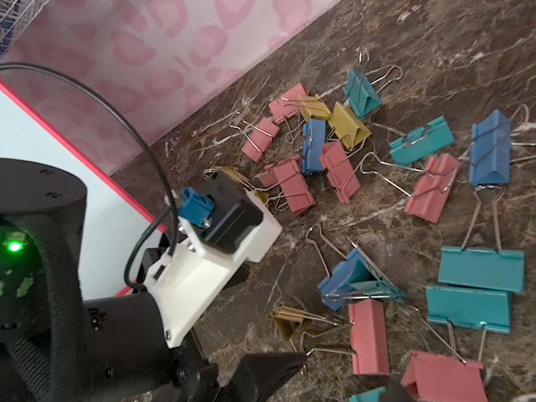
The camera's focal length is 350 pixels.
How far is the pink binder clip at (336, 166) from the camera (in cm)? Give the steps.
Actual span: about 5.5 cm
Edges: (326, 144), (351, 196)
Span in the image = sqrt((351 - 326)^2 + (196 - 144)^2) = 58 px
Depth = focal length * actual span / span in the image = 350 * 5.5 / 58 = 33.2 cm
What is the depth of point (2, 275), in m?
0.153
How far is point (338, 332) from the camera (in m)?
0.308
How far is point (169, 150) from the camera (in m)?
0.616
